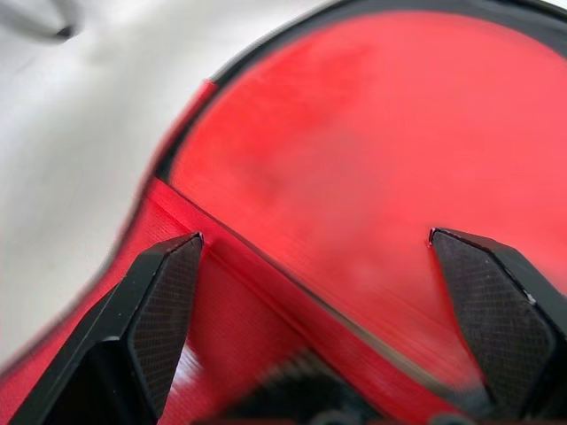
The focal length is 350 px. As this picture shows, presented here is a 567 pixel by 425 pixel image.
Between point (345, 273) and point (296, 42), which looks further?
point (296, 42)

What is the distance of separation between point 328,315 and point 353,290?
0.44 inches

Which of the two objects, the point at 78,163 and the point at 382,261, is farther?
the point at 78,163

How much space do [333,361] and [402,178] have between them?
56mm

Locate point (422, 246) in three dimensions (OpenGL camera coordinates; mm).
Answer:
(41, -10, -100)

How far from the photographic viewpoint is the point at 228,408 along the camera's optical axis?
0.086 metres

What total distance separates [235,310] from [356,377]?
3.7 centimetres

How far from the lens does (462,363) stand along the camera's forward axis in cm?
8.5

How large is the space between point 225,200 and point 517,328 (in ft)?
0.288

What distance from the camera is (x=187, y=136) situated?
0.145 meters

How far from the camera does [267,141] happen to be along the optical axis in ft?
0.418

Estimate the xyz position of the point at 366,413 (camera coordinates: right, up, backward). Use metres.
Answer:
(0.019, -0.045, -0.078)

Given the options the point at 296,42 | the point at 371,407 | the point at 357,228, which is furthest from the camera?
the point at 296,42

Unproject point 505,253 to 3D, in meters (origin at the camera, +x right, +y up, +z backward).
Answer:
(0.048, -0.009, -0.073)

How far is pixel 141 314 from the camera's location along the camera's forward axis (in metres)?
0.063

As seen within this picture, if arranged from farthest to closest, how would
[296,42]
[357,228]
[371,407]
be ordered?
[296,42]
[357,228]
[371,407]

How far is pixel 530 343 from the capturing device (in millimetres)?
63

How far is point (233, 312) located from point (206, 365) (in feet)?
0.050

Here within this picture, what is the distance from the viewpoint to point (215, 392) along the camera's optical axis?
89mm

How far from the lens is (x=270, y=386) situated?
0.087 metres

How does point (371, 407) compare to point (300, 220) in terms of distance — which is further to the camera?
point (300, 220)

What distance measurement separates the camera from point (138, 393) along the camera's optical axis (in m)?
0.063

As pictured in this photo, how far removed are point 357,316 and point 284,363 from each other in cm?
2.3
